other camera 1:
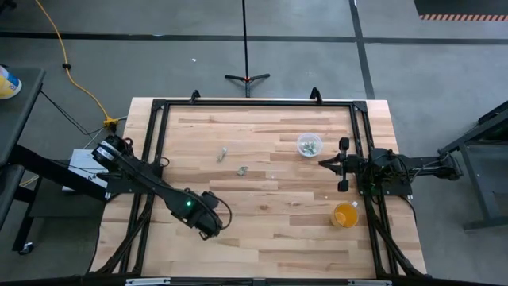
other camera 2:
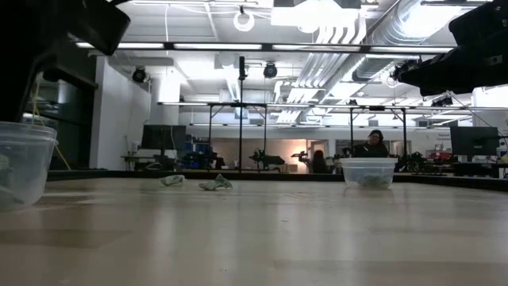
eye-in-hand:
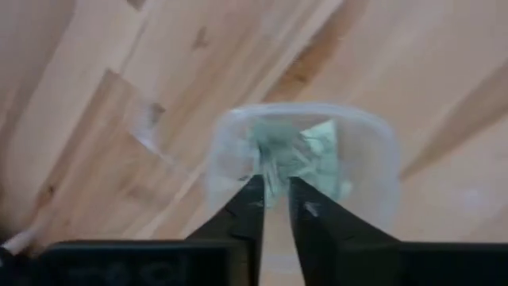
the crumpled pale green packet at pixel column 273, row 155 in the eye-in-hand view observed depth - 16 centimetres
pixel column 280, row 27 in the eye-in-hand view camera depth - 15 centimetres
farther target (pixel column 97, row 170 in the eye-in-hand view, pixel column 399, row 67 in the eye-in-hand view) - Pixel column 97, row 170 in the eye-in-hand view
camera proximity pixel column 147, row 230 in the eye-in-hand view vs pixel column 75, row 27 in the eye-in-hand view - Pixel column 75, row 27 in the eye-in-hand view
